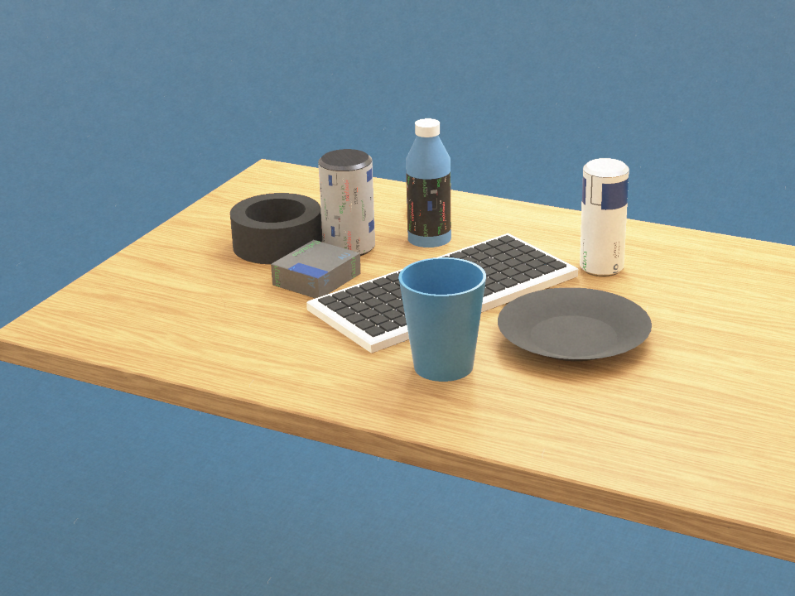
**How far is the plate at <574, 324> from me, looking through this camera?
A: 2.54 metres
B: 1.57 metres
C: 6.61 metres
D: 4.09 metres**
B

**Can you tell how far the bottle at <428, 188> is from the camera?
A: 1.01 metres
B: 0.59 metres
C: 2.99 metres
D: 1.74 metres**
D

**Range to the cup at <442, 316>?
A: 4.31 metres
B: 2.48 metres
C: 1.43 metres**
C

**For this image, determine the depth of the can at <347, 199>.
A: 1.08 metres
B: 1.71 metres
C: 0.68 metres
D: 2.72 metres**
B

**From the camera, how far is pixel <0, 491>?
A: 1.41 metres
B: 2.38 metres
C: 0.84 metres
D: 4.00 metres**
B

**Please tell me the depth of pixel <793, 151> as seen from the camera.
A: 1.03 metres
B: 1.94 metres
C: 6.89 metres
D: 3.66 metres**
D

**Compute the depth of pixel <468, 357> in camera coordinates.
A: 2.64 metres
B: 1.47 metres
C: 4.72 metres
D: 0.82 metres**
B

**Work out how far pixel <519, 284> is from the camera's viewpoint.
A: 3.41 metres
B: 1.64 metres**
B

